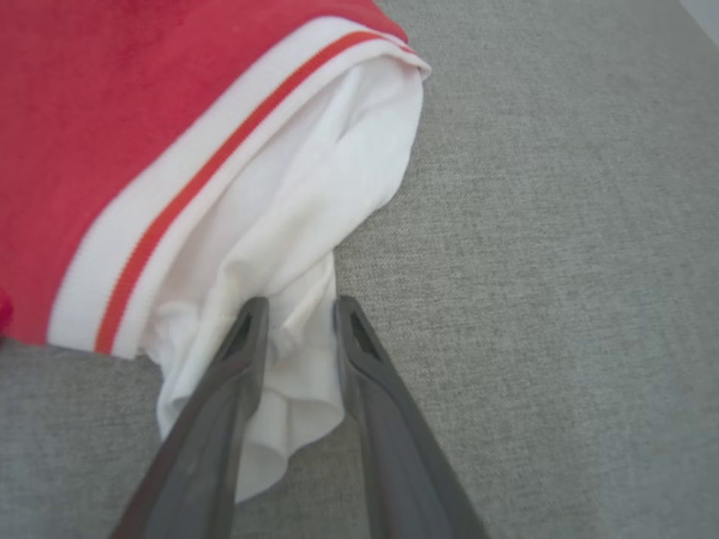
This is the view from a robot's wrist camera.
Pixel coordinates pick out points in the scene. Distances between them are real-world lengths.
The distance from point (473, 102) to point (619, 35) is 4.5 in.
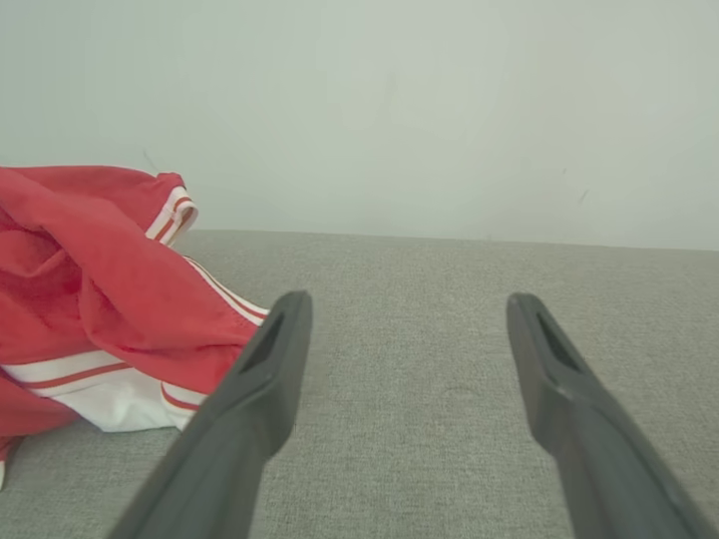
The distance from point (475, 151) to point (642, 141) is 8.7 in.
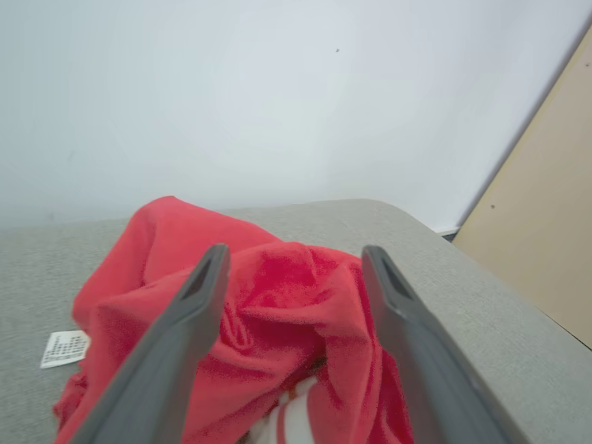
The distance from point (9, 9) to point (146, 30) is 5.6 in.
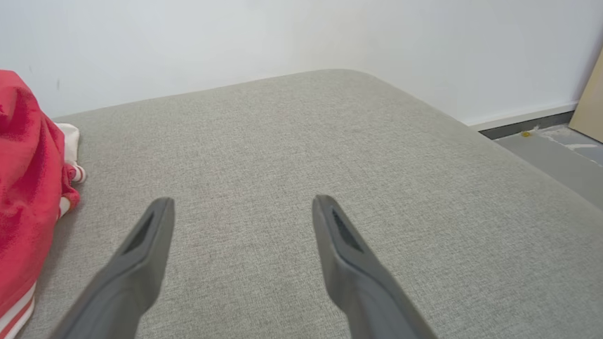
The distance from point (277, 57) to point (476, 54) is 19.6 in.
